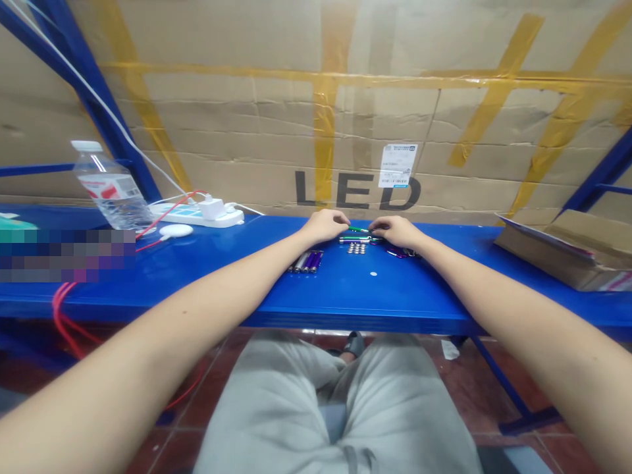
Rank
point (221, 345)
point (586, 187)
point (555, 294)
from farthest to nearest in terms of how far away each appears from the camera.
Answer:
point (221, 345)
point (586, 187)
point (555, 294)

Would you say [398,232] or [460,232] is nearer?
[398,232]

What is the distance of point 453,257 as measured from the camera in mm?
301

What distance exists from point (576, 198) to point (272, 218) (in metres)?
0.829

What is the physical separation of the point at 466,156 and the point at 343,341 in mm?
1105

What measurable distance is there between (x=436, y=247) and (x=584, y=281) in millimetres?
234

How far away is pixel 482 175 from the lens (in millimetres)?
472

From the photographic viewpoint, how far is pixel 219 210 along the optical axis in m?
0.520

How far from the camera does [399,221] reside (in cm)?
39.5

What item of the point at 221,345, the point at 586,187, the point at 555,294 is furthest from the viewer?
the point at 221,345

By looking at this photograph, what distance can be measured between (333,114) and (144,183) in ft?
1.688

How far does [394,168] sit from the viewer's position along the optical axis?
0.491 meters

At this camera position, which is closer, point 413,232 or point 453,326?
point 413,232

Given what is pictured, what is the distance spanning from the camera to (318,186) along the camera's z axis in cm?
55.6

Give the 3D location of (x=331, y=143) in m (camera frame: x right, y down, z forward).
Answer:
(0.037, -0.282, 0.473)

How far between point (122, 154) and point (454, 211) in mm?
838

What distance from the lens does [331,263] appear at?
37.6 centimetres

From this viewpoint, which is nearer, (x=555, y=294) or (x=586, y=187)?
(x=555, y=294)

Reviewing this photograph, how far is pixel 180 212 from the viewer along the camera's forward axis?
564mm

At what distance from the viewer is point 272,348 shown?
0.488 meters

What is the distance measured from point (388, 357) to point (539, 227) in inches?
21.15

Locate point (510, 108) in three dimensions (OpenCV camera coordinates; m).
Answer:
(0.386, -0.340, 0.372)

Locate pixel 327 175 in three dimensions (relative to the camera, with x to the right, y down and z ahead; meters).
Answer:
(0.031, -0.207, 0.532)
